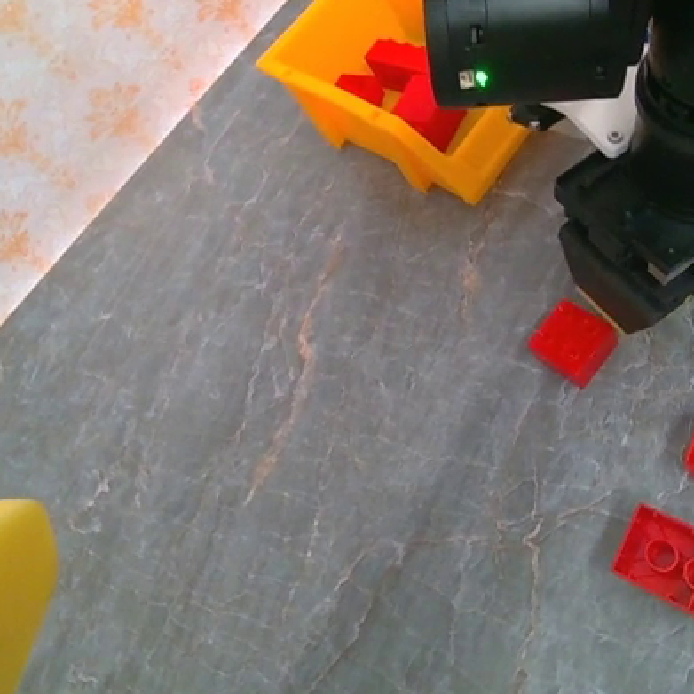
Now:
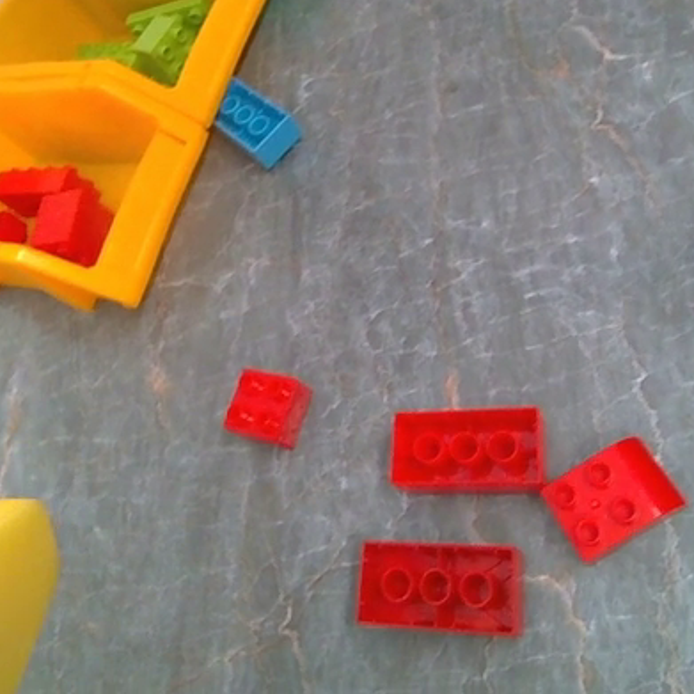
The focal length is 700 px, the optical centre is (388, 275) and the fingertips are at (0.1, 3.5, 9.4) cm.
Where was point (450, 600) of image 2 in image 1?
out of view
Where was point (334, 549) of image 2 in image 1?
[597, 494]
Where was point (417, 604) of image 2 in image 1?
[677, 581]
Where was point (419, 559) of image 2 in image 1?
[690, 543]
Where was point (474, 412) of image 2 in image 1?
out of view
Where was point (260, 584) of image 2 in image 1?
[516, 493]
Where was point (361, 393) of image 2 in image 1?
[668, 364]
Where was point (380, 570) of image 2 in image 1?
[648, 535]
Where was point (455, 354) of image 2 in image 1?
out of view
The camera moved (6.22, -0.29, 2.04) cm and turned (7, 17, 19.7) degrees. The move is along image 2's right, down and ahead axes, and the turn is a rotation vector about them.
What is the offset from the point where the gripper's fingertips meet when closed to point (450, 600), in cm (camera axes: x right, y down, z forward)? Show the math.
Match in image 1: out of view, so can't triangulate
Depth by eye ≈ 26.9 cm
Right of the camera = (x − centre x) × depth / focal length = (450 − 388) × 26.9 / 700 = 2.4 cm
Down from the camera = (y − centre y) × depth / focal length = (600 − 275) × 26.9 / 700 = 12.5 cm
Offset = (right, down, depth) − fingertips = (2.4, 12.5, 26.9) − (0.1, 3.5, 9.4) = (2.3, 9.0, 17.5) cm
Between the fingers? no
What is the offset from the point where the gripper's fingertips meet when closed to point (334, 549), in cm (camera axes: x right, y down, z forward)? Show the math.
Match in image 1: (597, 494)
Lens distortion: small
Corrected for the turn = (597, 494) rotated by (-7, -17, -19.7) degrees = (465, 527)
Parallax in x = 465 − 334 = 131 px
Pixels from centre = 465 − 388 = 77 px
Depth = (focal length × move right − pixels from centre × move ahead) / parallax = (700 × 6.22 − 77 × 2.04) / 131 = (4354 − 157.08) / 131 = 4196.92 / 131 = 32.0 cm
Right of the camera = (x − centre x) × depth / focal length = (334 − 388) × 32.0 / 700 = -2.5 cm
Down from the camera = (y − centre y) × depth / focal length = (549 − 275) × 32.0 / 700 = 12.5 cm
Offset = (right, down, depth) − fingertips = (-2.5, 12.5, 32.0) − (0.1, 3.5, 9.4) = (-2.6, 9.0, 22.6) cm
Between the fingers? no
